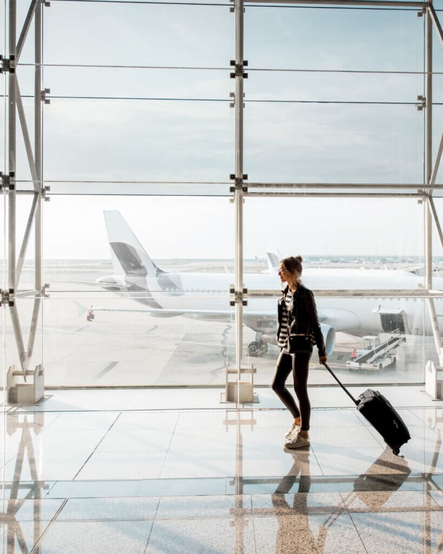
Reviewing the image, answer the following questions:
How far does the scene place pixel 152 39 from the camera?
4820 millimetres

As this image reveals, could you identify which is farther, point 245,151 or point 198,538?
point 245,151

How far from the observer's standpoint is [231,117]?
189 inches

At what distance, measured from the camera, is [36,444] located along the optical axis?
3.47 meters

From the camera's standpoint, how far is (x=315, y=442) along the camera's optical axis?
348 centimetres

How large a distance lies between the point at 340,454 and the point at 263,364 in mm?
1931

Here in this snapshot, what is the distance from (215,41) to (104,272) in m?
2.53

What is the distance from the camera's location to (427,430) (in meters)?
3.70

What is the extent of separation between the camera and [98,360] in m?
5.54

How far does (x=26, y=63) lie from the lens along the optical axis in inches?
180

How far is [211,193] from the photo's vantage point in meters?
4.73

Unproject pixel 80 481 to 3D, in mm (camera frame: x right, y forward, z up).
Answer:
(-815, 2873, -1179)

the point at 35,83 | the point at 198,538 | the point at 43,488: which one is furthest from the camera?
the point at 35,83

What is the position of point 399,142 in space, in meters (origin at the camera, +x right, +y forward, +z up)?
(1.79, 5.00, 1.35)

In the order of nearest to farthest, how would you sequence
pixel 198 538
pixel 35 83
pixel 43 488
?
pixel 198 538, pixel 43 488, pixel 35 83

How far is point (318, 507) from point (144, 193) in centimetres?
327

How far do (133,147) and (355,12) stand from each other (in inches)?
101

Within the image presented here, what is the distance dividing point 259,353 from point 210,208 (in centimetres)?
160

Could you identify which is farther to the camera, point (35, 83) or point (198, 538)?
point (35, 83)

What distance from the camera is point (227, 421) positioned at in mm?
3953

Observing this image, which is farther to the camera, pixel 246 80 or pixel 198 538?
pixel 246 80

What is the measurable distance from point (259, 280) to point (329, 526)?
2.81 meters

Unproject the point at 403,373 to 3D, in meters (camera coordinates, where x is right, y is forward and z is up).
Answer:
(2.06, 5.63, -1.09)
